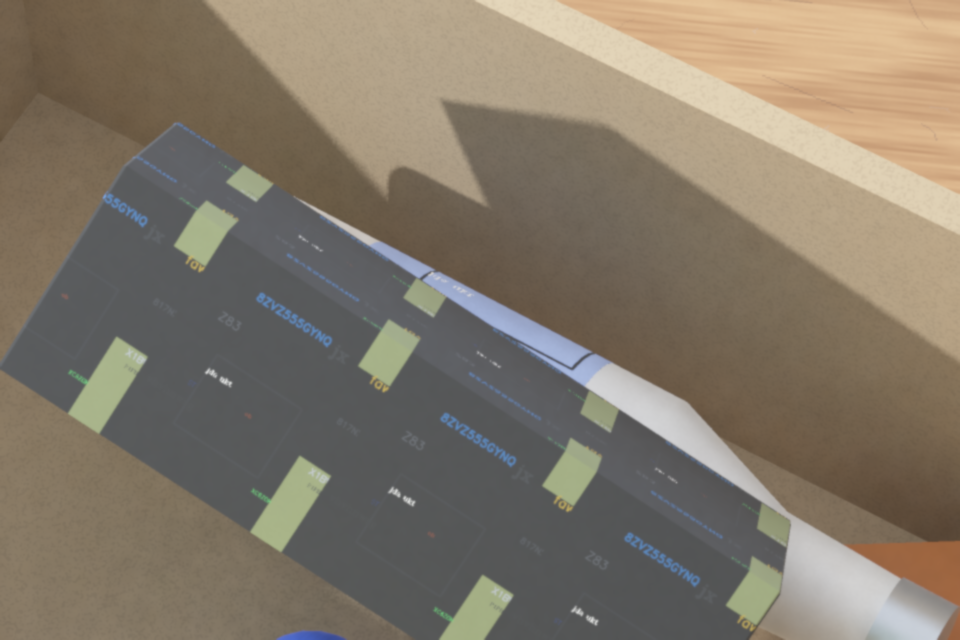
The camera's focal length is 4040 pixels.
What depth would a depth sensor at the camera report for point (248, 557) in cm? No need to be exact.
118
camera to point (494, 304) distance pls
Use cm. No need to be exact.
113
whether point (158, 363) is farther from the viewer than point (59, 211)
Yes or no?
no
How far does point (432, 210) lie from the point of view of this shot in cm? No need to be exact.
119
